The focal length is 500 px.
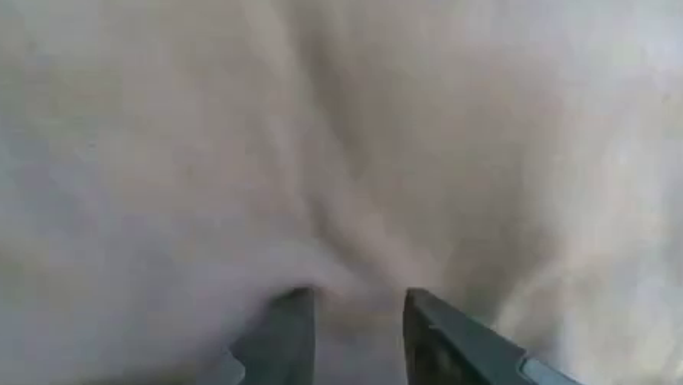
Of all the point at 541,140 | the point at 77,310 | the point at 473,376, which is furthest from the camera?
the point at 541,140

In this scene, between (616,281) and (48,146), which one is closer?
(48,146)

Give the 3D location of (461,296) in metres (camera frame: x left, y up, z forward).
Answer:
(-0.030, -0.026, 0.126)

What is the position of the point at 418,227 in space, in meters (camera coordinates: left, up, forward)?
(-0.018, -0.008, 0.118)

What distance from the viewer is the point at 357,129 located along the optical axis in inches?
4.28

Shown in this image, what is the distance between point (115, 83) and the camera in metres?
0.09

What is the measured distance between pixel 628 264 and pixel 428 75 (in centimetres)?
8.4

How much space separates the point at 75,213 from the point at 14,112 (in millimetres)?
21

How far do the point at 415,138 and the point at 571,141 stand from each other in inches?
1.73

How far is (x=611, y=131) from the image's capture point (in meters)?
0.14

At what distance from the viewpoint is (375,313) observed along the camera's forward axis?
116 millimetres

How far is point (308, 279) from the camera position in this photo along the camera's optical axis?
0.11 metres

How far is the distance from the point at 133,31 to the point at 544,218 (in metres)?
0.11

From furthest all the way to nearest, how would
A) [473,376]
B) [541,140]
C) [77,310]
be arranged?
[541,140] > [77,310] > [473,376]

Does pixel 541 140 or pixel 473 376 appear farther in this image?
pixel 541 140

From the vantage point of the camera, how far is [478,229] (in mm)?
125

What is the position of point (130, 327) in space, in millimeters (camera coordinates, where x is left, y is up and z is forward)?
(43, -27, 95)

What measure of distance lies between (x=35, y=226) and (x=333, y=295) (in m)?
0.06

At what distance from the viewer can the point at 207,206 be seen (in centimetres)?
9.7

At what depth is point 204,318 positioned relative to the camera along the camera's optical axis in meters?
0.10

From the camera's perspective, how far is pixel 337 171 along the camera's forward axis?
0.11m

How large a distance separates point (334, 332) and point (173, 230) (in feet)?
0.14

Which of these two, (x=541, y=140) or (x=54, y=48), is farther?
(x=541, y=140)
